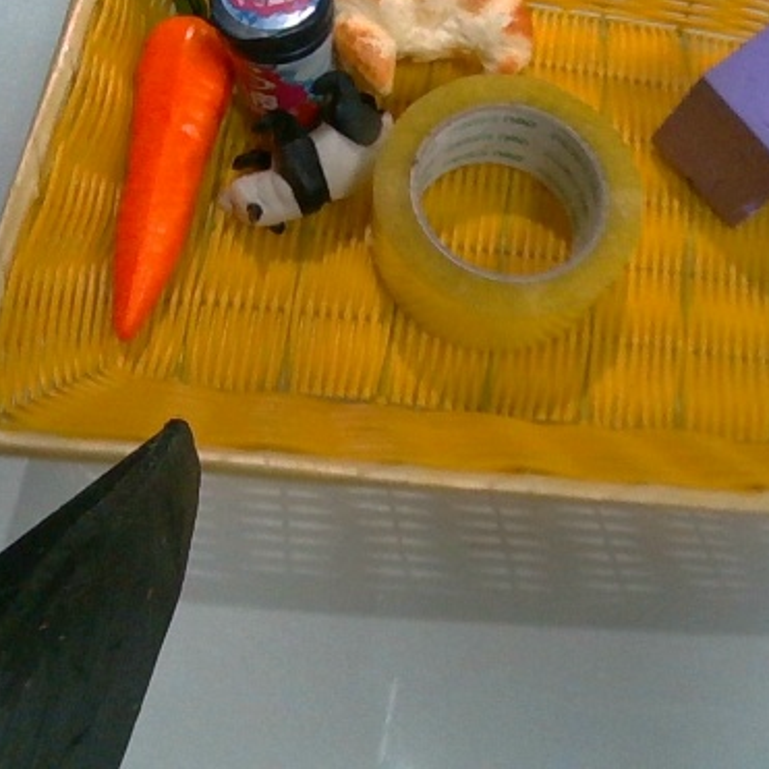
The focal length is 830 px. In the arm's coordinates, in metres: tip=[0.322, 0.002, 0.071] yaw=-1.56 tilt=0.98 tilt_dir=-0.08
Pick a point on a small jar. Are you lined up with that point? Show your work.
Small jar: at (272, 5)
Spot straight below the gripper: (367, 605)
Error right in the image ≈ -0.055 m
Error up in the image ≈ 0.201 m
Image right, in the arm's axes = (cos(yaw), sin(yaw)) = (cos(-1.56), sin(-1.56)) = (0.011, -1.000)
Image up, in the arm's axes = (-sin(yaw), cos(yaw)) = (1.000, 0.011)
Move = error right * image right + error up * image up = -0.055 * (0.011, -1.000) + 0.201 * (1.000, 0.011) = (0.200, 0.057) m
Target = tip + move = (0.322, 0.002) + (0.200, 0.057) = (0.522, 0.059) m
Length of the move = sqrt(0.200^2 + 0.057^2) = 0.208 m
Lined up (within 0.02 m)? 0.208 >= 0.02, so no
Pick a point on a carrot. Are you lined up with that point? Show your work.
Carrot: at (173, 171)
Spot straight below the gripper: (367, 605)
Error right in the image ≈ -0.092 m
Error up in the image ≈ 0.160 m
Image right, in the arm's axes = (cos(yaw), sin(yaw)) = (cos(-1.56), sin(-1.56)) = (0.011, -1.000)
Image up, in the arm's axes = (-sin(yaw), cos(yaw)) = (1.000, 0.011)
Move = error right * image right + error up * image up = -0.092 * (0.011, -1.000) + 0.160 * (1.000, 0.011) = (0.159, 0.094) m
Target = tip + move = (0.322, 0.002) + (0.159, 0.094) = (0.481, 0.096) m
Length of the move = sqrt(0.159^2 + 0.094^2) = 0.185 m
Lined up (within 0.02 m)? 0.185 >= 0.02, so no
